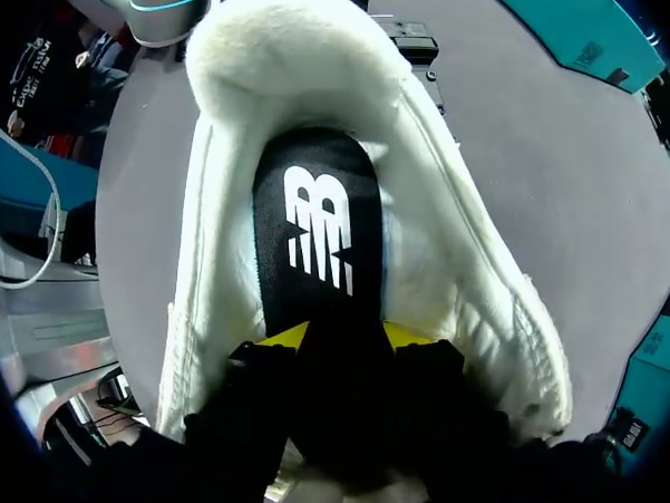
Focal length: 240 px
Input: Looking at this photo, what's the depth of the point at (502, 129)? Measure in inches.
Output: 4.7 in
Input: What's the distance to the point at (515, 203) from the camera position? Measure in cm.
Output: 11.8 cm
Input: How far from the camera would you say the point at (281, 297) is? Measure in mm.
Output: 103 mm
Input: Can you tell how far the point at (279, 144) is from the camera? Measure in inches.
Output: 3.7 in
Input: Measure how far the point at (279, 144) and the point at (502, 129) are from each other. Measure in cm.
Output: 14.9 cm
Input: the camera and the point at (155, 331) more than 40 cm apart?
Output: No
